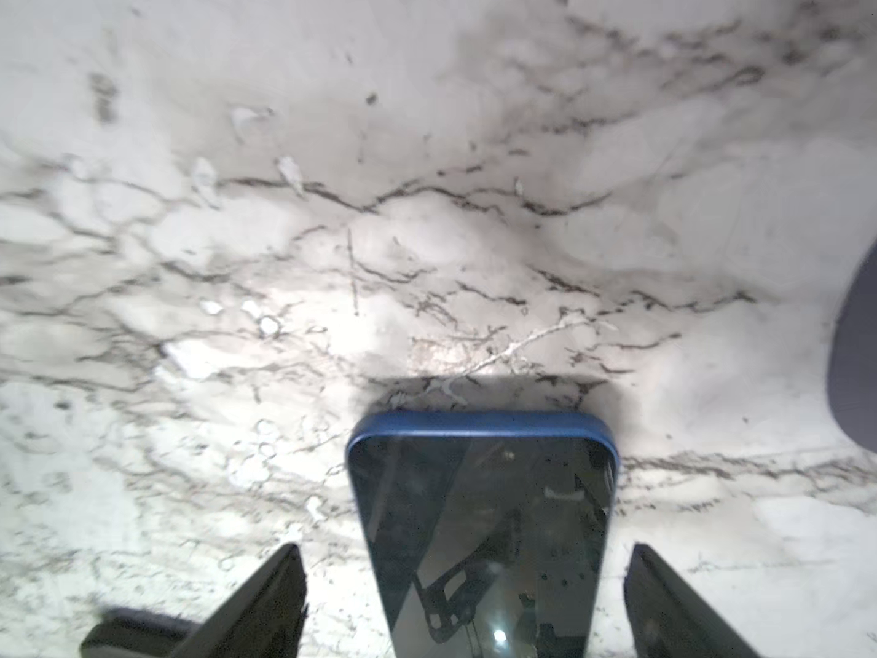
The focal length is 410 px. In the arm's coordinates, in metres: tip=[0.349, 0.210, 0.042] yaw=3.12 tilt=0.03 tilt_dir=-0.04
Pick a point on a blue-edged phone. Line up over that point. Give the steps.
Blue-edged phone: at (484, 492)
Spot straight below the gripper: (475, 492)
Gap right in the picture ≈ 0.002 m
Gap up in the picture ≈ 0.000 m
Picture right, in the arm's axes = (cos(yaw), sin(yaw)) = (cos(3.12), sin(3.12)) = (-1.000, 0.022)
Picture up, in the arm's axes = (-sin(yaw), cos(yaw)) = (-0.022, -1.000)
Move = gap right × picture right + gap up × picture up = 0.002 × (-1.000, 0.022) + 0.000 × (-0.022, -1.000) = (-0.002, 0.000) m
New position = tip + move = (0.349, 0.210) + (-0.002, 0.000) = (0.347, 0.210) m
Distance to move = √((-0.002)² + 0.000²) = 0.002 m
Already lined up (within 0.02 m)? 0.002 < 0.02, so yes
